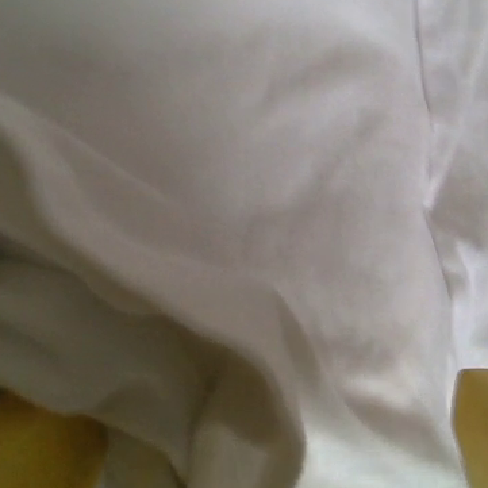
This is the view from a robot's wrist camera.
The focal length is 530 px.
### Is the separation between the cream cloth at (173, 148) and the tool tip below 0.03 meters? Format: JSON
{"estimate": false}

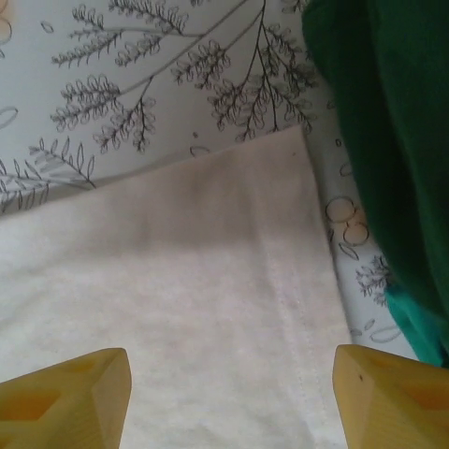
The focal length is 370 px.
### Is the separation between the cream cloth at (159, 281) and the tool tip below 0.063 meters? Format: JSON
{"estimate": true}

